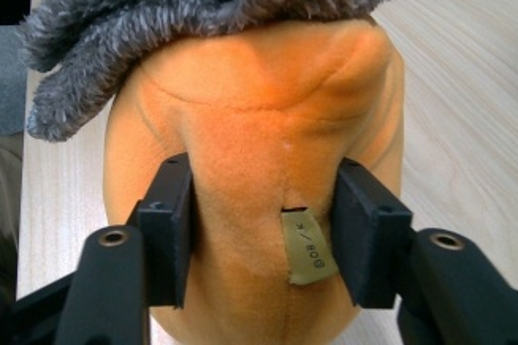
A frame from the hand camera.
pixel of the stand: not visible
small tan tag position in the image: (x=304, y=244)
